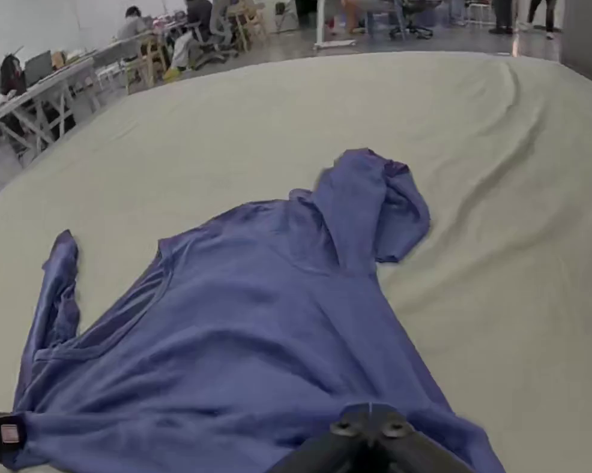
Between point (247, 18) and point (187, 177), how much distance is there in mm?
5363

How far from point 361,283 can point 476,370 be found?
0.396 ft

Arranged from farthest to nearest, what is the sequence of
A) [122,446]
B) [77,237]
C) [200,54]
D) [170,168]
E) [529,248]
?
[200,54], [170,168], [77,237], [529,248], [122,446]

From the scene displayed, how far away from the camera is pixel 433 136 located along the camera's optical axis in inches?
20.35

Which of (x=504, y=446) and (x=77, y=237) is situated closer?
(x=504, y=446)

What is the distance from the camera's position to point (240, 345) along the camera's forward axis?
0.887 ft

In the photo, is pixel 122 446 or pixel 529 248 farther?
pixel 529 248

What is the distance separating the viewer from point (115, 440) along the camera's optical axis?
0.22 metres

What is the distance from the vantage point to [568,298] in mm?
239

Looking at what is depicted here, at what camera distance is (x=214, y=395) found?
0.24m

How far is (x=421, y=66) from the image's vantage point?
882 mm

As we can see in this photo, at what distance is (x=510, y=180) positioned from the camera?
387 mm

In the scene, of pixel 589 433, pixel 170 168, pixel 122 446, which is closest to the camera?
pixel 589 433

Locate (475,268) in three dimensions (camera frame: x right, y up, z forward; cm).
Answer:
(17.1, -3.0, 29.3)

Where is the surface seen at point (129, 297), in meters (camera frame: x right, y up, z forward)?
(-0.188, -0.063, 0.354)

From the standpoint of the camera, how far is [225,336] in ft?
0.91

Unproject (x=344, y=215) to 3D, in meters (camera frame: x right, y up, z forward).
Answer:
(0.052, 0.023, 0.362)

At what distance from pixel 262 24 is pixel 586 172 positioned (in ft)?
20.30

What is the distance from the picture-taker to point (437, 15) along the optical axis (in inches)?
177.49

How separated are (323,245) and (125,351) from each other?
220 millimetres

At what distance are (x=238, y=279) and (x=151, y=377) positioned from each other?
0.390ft

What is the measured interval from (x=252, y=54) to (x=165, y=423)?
5104mm
